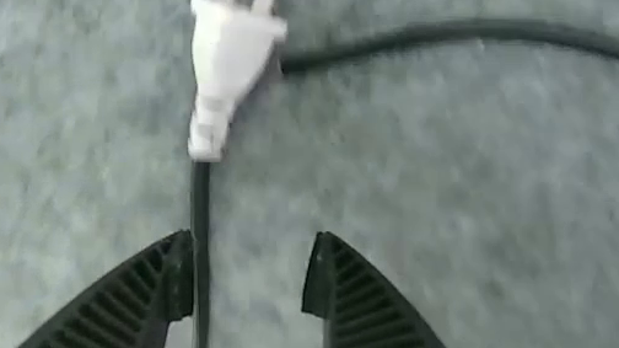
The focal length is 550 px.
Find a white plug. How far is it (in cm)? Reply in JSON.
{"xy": [236, 36], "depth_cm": 14.5}
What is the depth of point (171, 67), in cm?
15.4
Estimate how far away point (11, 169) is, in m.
0.16
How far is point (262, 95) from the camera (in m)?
0.15
